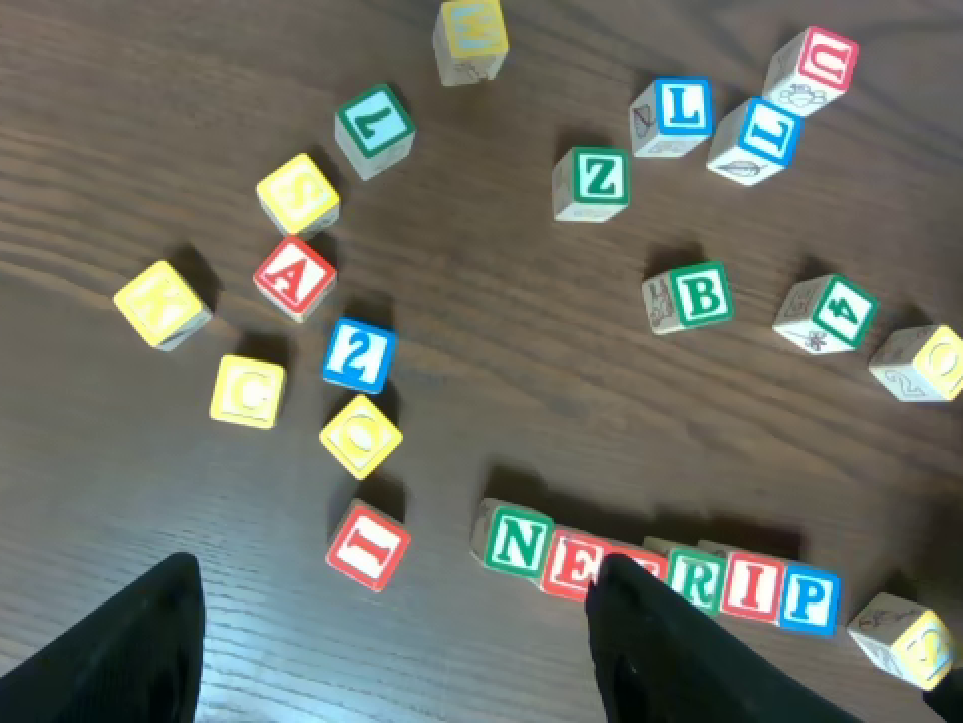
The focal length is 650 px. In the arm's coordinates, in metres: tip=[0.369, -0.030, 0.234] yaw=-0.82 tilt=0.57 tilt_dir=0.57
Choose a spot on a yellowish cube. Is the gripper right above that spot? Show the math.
Yellowish cube: pixel (167, 312)
Going straight down, the gripper lands at: (334, 476)
Offset right in the image ≈ -0.080 m
Offset up in the image ≈ 0.077 m
Image right, in the arm's axes = (cos(yaw), sin(yaw)) = (cos(-0.82), sin(-0.82)) = (0.682, -0.731)
Image up, in the arm's axes = (-sin(yaw), cos(yaw)) = (0.731, 0.682)
Move = offset right × image right + offset up × image up = -0.080 × (0.682, -0.731) + 0.077 × (0.731, 0.682) = (0.002, 0.111) m
Target = tip + move = (0.369, -0.030) + (0.002, 0.111) = (0.371, 0.081) m
Length of the move = √(0.002² + 0.111²) = 0.111 m
Lined up (within 0.02 m)? 0.111 ≥ 0.02, so no
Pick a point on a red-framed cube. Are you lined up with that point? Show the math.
Red-framed cube: pixel (295, 278)
Going straight down, the gripper lands at: (334, 476)
Offset right in the image ≈ -0.022 m
Offset up in the image ≈ 0.095 m
Image right, in the arm's axes = (cos(yaw), sin(yaw)) = (cos(-0.82), sin(-0.82)) = (0.682, -0.731)
Image up, in the arm's axes = (-sin(yaw), cos(yaw)) = (0.731, 0.682)
Move = offset right × image right + offset up × image up = -0.022 × (0.682, -0.731) + 0.095 × (0.731, 0.682) = (0.054, 0.081) m
Target = tip + move = (0.369, -0.030) + (0.054, 0.081) = (0.423, 0.051) m
Length of the move = √(0.054² + 0.081²) = 0.097 m
Lined up (within 0.02 m)? 0.097 ≥ 0.02, so no
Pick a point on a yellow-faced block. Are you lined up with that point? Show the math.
Yellow-faced block: pixel (362, 438)
Going straight down, the gripper lands at: (334, 476)
Offset right in the image ≈ 0.012 m
Offset up in the image ≈ 0.020 m
Image right, in the arm's axes = (cos(yaw), sin(yaw)) = (cos(-0.82), sin(-0.82)) = (0.682, -0.731)
Image up, in the arm's axes = (-sin(yaw), cos(yaw)) = (0.731, 0.682)
Move = offset right × image right + offset up × image up = 0.012 × (0.682, -0.731) + 0.020 × (0.731, 0.682) = (0.023, 0.005) m
Target = tip + move = (0.369, -0.030) + (0.023, 0.005) = (0.392, -0.025) m
Length of the move = √(0.023² + 0.005²) = 0.024 m
Lined up (within 0.02 m)? 0.024 ≥ 0.02, so no
